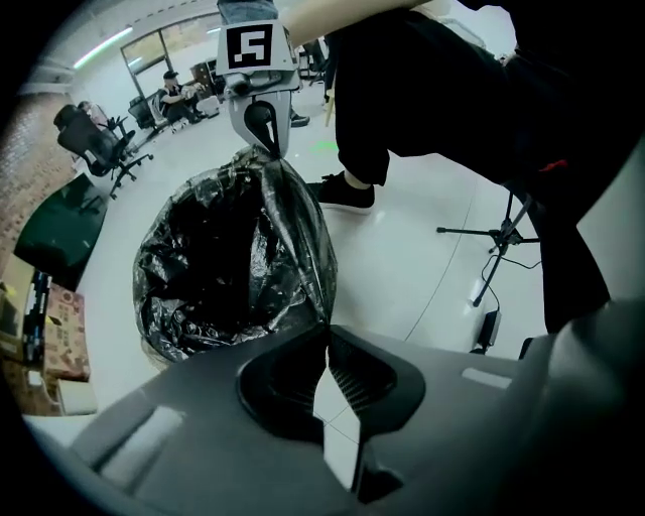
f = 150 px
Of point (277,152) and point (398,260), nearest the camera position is point (277,152).
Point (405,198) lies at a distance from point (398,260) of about 0.296 metres.
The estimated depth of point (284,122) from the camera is 0.181 metres.
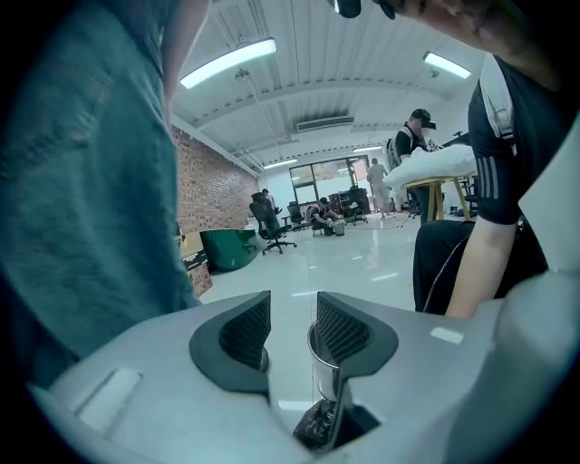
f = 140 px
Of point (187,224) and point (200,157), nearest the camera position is point (187,224).
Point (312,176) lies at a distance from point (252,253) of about 3.235 metres.
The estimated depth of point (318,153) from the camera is 4.240 metres.
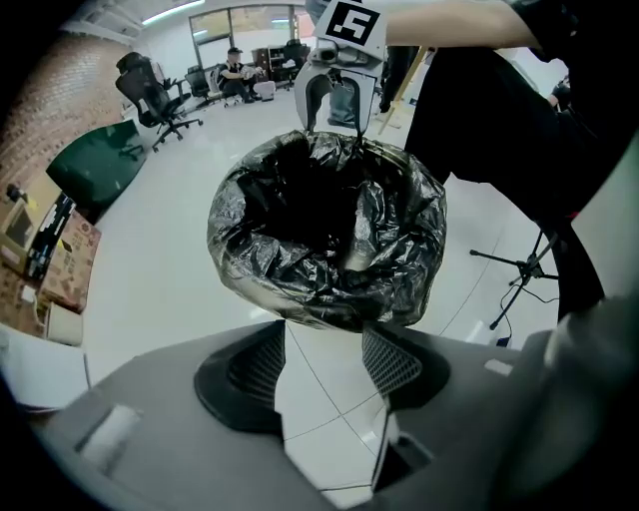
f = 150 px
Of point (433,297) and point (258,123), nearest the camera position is point (433,297).
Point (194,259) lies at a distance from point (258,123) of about 1.286 metres.
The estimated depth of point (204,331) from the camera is 0.321 metres.
